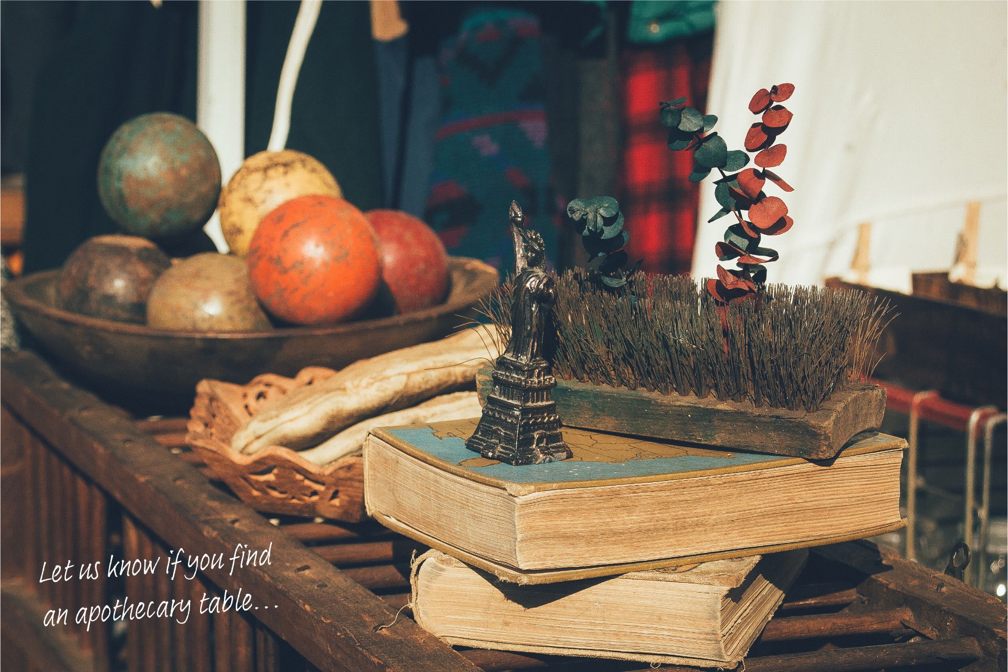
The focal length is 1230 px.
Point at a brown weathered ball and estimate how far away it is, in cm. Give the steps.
Position in the image: (206, 296)
Edge pixels: (150, 295), (255, 297)
Apparent size = √((255 - 150)² + (297 - 295)²) = 105 px
Physical size ≈ 7.1 cm
Depth = focal length × physical size / apparent size = 1230 × 7.1 / 105 = 83.2 cm
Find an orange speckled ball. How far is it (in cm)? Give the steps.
Position in the image: (315, 261)
Edge pixels: (248, 264), (380, 257)
Apparent size = √((380 - 248)² + (264 - 257)²) = 132 px
Physical size ≈ 8.7 cm
Depth = focal length × physical size / apparent size = 1230 × 8.7 / 132 = 81.1 cm
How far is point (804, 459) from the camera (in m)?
0.584
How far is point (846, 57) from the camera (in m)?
1.169
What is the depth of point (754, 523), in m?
0.585
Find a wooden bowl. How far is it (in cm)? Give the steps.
Position in the image: (274, 461)
Edge pixels: (196, 395), (361, 520)
Apparent size = √((361 - 196)² + (520 - 395)²) = 207 px
Physical size ≈ 12.0 cm
Depth = focal length × physical size / apparent size = 1230 × 12.0 / 207 = 71.3 cm
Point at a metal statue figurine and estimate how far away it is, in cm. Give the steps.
Position in the image: (524, 367)
Edge pixels: (516, 203), (518, 463)
Apparent size = √((518 - 516)² + (463 - 203)²) = 260 px
Physical size ≈ 12.5 cm
Depth = focal length × physical size / apparent size = 1230 × 12.5 / 260 = 59.1 cm
